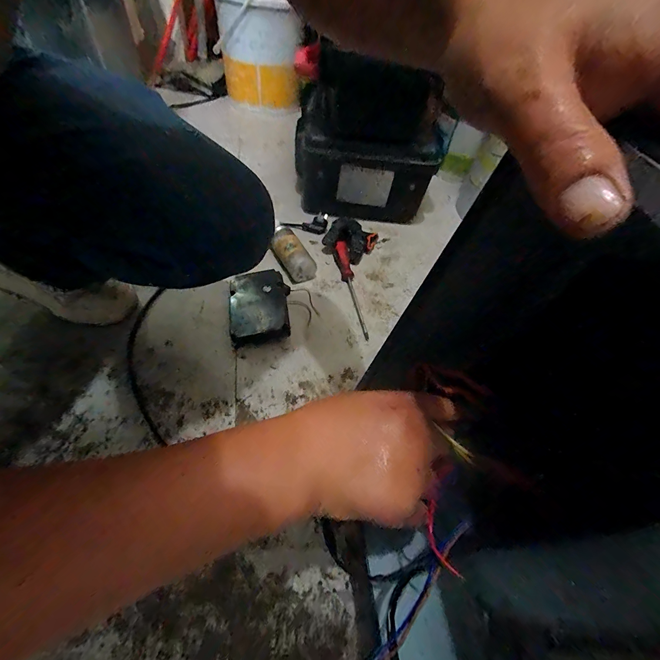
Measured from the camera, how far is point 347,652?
334 millimetres

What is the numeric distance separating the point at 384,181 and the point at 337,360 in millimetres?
438

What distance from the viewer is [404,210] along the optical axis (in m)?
0.781

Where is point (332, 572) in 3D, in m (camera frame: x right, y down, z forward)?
(0.003, 0.279, 0.372)

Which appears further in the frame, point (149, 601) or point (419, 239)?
point (419, 239)

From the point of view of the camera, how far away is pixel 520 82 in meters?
0.095

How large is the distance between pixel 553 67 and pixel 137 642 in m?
0.514

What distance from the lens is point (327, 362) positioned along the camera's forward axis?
21.49 inches

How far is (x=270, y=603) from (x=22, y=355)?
50.7 centimetres

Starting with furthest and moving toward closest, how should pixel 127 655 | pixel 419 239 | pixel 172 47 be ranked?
pixel 172 47 → pixel 419 239 → pixel 127 655

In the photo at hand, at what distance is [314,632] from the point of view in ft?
1.117

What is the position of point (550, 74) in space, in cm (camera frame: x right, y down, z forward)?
(6.3, -7.3, 9.2)

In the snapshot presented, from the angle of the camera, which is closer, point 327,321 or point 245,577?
point 245,577

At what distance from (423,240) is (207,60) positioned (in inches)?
50.87

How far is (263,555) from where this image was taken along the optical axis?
0.374m

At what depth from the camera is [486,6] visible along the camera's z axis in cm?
10.8

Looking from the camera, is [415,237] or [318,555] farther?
[415,237]

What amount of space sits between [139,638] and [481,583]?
0.334 metres

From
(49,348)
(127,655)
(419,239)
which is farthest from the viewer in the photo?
(419,239)

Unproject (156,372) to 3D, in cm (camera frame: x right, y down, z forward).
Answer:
(-27.0, 6.6, 50.4)

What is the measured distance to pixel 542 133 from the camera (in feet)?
0.301

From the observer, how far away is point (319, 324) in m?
0.594
